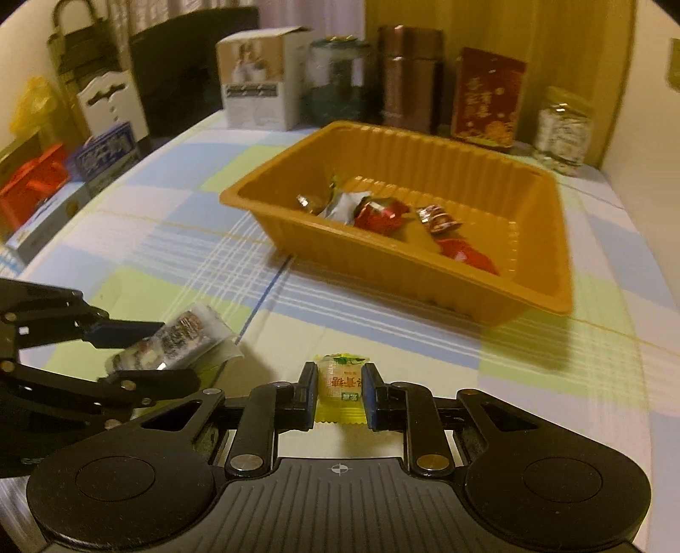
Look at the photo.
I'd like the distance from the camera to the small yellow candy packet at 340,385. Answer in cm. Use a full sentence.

Measured from the camera, the small yellow candy packet at 340,385 is 12.6 cm away.

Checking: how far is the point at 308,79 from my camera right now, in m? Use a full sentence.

The point at 308,79 appears at a camera distance of 0.446 m.

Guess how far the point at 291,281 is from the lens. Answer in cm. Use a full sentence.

The point at 291,281 appears at a camera distance of 25.9 cm.

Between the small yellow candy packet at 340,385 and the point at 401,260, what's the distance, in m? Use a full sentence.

The small yellow candy packet at 340,385 and the point at 401,260 are 0.103 m apart.

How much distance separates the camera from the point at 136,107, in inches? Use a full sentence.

The distance between the lens and the point at 136,107 is 41.5 in.

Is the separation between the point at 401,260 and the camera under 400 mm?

Yes

